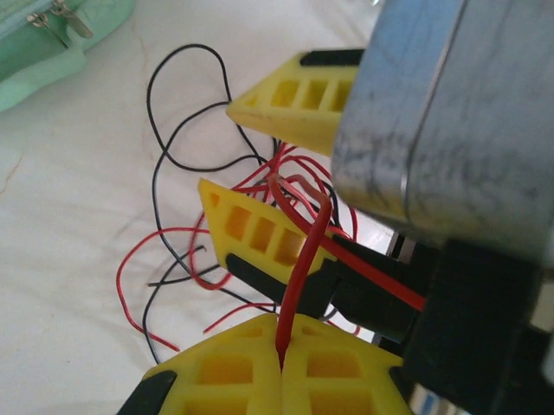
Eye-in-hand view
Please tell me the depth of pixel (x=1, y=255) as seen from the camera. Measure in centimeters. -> about 29.2 cm
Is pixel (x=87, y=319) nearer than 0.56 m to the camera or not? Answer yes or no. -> yes
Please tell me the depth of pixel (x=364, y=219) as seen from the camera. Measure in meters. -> about 0.369 m
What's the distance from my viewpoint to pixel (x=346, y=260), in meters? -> about 0.095 m
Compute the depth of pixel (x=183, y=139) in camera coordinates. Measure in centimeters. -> about 32.5 cm
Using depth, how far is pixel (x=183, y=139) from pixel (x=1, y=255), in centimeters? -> about 18.7 cm
